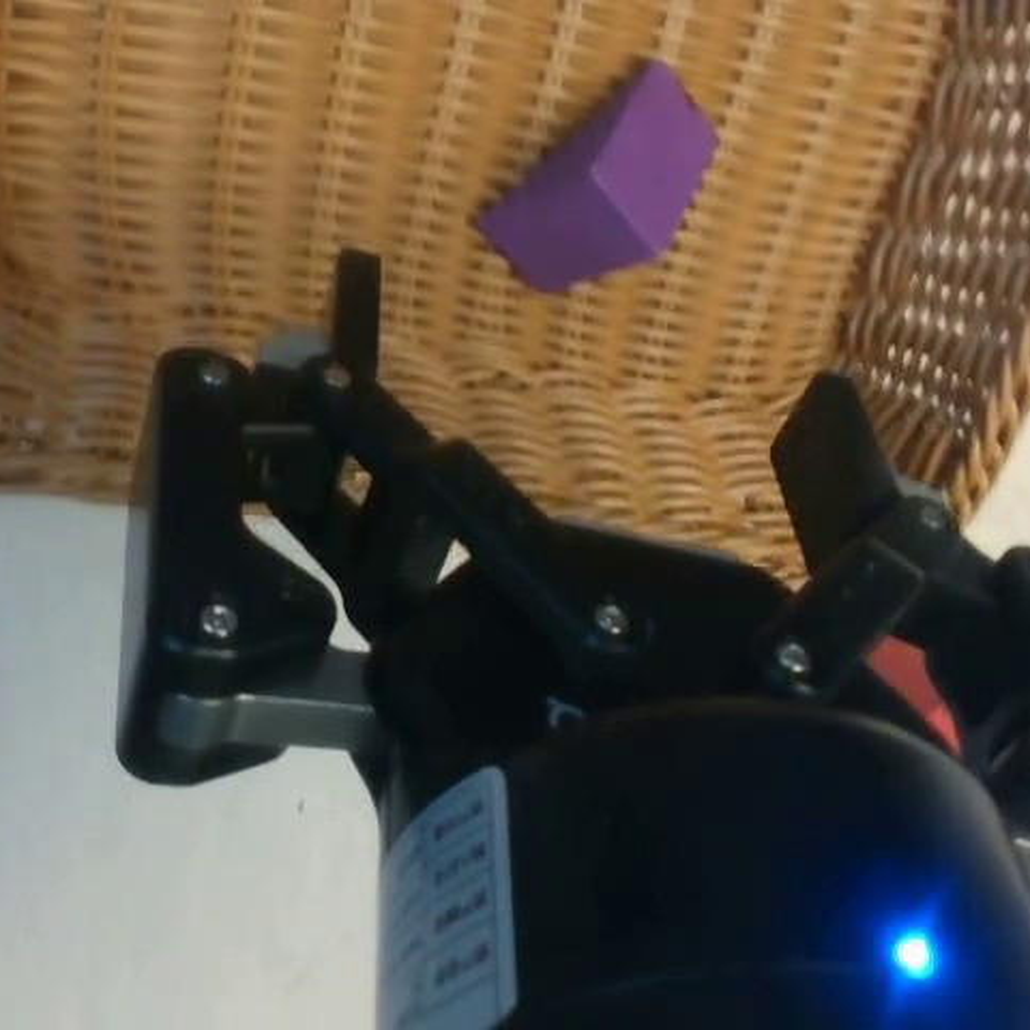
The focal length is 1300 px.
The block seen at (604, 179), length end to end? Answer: 2.3 in
